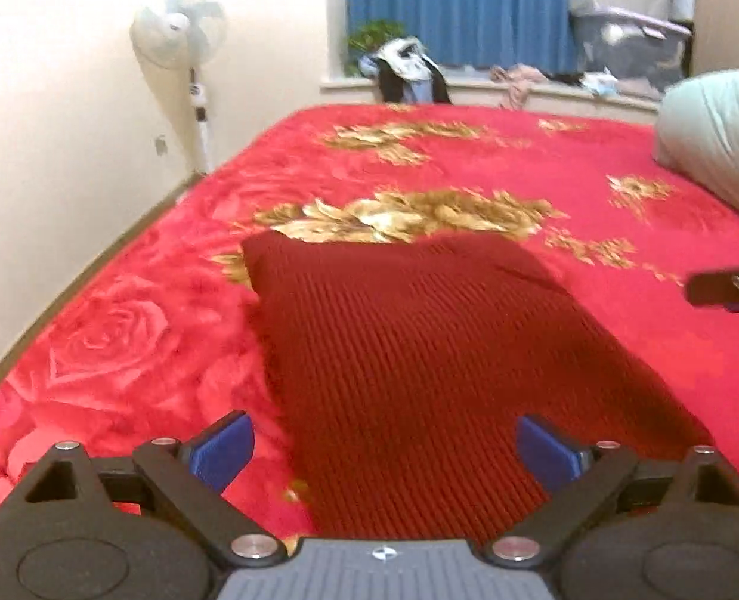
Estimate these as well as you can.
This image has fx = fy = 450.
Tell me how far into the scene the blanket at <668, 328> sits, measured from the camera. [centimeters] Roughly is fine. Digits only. 40
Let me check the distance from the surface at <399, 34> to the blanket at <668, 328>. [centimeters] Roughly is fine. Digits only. 217
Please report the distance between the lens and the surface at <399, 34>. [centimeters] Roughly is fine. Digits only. 203
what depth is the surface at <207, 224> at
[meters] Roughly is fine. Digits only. 0.66
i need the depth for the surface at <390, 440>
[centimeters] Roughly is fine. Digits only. 24
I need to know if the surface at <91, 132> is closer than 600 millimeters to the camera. no
